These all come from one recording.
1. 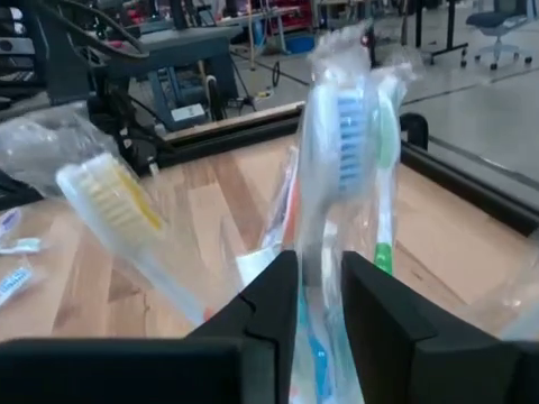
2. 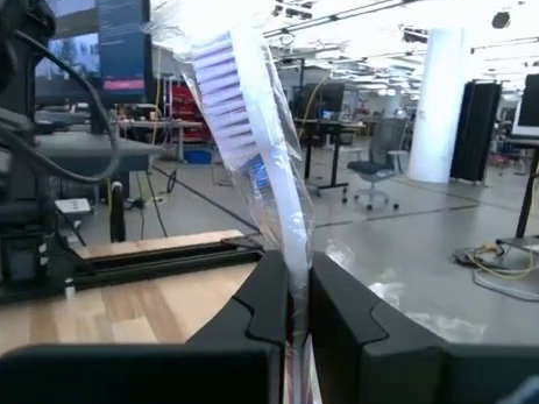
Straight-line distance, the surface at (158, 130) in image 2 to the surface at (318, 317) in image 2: 596 centimeters.
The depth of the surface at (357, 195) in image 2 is 510 centimeters.
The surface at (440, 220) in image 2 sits 440 centimeters from the camera.
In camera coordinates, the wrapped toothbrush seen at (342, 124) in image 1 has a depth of 9 centimeters.
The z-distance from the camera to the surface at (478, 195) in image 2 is 562 centimeters.
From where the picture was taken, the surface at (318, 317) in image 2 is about 8 centimeters away.
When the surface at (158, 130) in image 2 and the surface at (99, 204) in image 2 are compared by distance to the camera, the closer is the surface at (99, 204) in image 2.
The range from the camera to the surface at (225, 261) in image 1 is 35 centimeters.
